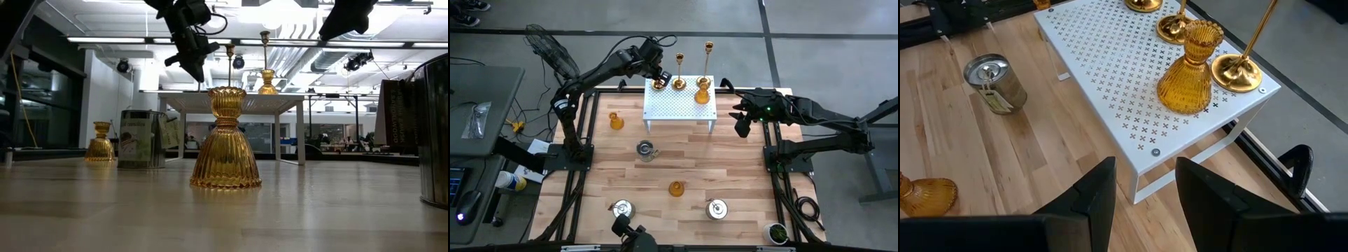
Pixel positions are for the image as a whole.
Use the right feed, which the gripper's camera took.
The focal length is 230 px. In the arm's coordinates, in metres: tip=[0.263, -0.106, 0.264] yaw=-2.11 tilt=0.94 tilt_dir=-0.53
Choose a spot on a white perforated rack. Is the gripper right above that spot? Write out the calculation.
White perforated rack: pixel (1131, 92)
Spot straight below the gripper: (1140, 241)
Offset right in the picture ≈ -0.010 m
Offset up in the picture ≈ 0.154 m
Picture right, in the arm's axes = (cos(yaw), sin(yaw)) = (cos(-2.11), sin(-2.11)) = (-0.513, -0.858)
Picture up, in the arm's axes = (-sin(yaw), cos(yaw)) = (0.858, -0.513)
Move = offset right * picture right + offset up * picture up = -0.010 * (-0.513, -0.858) + 0.154 * (0.858, -0.513) = (0.137, -0.070) m
Goal = tip + move = (0.263, -0.106) + (0.137, -0.070) = (0.400, -0.176) m
Length of the move = sqrt(0.137^2 + (-0.070)^2) = 0.154 m
Lined up (within 0.02 m)? 0.154 >= 0.02, so no
